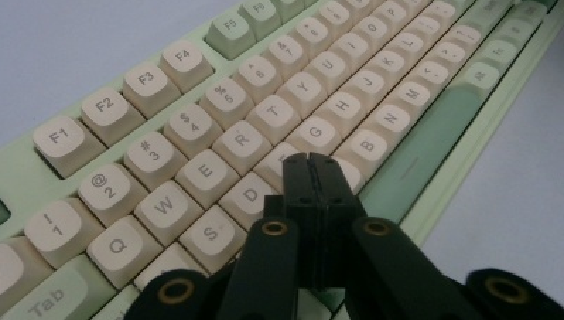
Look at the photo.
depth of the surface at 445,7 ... 17 cm
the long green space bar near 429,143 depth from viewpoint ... 13 cm
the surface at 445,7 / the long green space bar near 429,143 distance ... 10 cm
